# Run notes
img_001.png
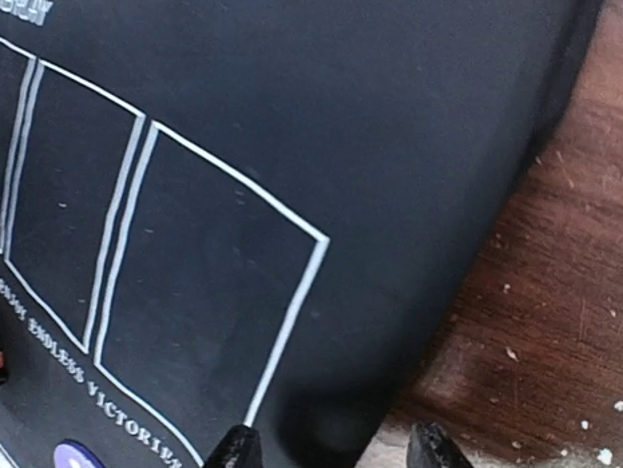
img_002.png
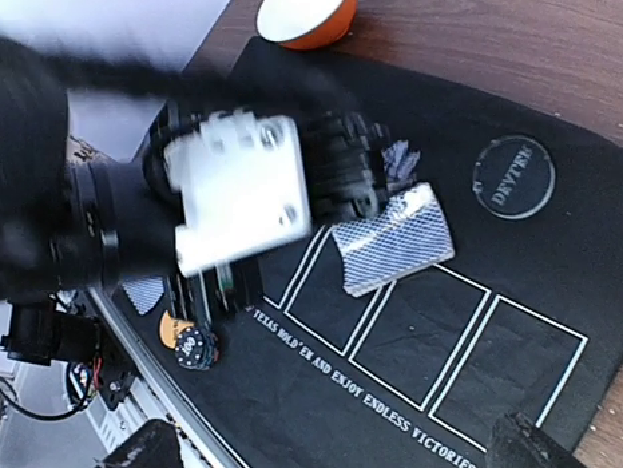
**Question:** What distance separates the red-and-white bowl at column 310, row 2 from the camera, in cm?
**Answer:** Roughly 46 centimetres

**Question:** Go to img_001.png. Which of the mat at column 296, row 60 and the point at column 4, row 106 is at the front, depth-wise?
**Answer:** The mat at column 296, row 60

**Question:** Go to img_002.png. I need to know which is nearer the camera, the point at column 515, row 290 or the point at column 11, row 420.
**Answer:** The point at column 515, row 290

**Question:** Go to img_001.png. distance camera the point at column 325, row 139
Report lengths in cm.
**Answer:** Roughly 10 centimetres

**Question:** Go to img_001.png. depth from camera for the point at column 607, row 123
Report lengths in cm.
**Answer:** Roughly 8 centimetres

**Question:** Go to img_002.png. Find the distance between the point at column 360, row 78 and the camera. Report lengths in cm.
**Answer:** Roughly 41 centimetres

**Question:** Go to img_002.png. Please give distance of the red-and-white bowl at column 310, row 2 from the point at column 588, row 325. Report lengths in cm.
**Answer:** Roughly 42 centimetres

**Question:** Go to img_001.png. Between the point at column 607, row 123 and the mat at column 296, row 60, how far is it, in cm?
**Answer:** Roughly 7 centimetres

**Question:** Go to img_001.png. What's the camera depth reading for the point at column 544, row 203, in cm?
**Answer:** Roughly 9 centimetres

